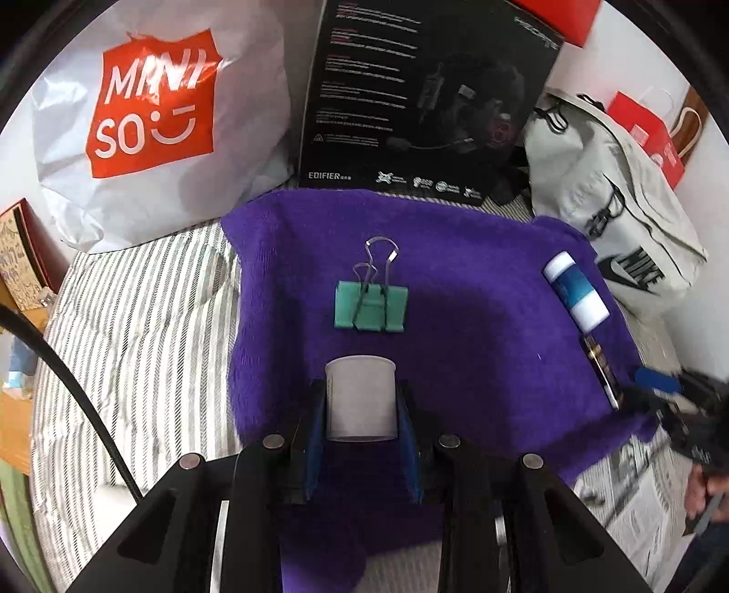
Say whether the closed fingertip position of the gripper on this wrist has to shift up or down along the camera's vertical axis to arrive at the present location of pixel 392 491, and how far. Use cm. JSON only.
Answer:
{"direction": "down", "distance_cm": 5.2}

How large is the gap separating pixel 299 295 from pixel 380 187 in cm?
15.4

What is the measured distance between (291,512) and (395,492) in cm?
5.2

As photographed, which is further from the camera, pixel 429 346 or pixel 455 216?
pixel 455 216

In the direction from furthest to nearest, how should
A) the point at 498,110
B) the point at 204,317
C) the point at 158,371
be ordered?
the point at 498,110 > the point at 204,317 > the point at 158,371

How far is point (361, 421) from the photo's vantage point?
102mm

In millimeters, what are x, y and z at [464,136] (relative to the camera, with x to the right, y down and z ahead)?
(98, -167, 207)

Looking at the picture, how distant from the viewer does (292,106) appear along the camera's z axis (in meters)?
0.17

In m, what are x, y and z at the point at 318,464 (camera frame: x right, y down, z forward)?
(-0.014, 0.050, 0.084)

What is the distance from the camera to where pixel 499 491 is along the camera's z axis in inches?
2.45

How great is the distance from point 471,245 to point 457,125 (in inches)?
4.47

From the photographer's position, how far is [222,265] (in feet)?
0.59

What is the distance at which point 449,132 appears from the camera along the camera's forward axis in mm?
203

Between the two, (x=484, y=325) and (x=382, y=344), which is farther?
(x=484, y=325)

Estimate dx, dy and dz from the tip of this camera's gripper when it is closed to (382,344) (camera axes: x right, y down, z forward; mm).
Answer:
(13, -19, 33)

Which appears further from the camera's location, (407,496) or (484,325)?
(484,325)

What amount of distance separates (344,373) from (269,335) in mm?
43

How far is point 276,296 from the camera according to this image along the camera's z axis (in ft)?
0.47

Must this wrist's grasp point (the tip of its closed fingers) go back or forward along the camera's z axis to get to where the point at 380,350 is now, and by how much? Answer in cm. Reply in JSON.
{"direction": "forward", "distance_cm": 3.1}

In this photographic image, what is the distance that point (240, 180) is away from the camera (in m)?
0.18

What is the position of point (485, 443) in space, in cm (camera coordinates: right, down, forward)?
(7.4, 7.4, 14.1)

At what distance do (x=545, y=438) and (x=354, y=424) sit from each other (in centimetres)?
14.3

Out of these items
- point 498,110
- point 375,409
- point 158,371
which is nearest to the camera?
point 375,409

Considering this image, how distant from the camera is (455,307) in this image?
0.19 meters

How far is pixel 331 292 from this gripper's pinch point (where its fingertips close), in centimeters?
7.0

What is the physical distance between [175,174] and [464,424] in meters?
0.23

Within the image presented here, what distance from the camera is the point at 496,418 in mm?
150
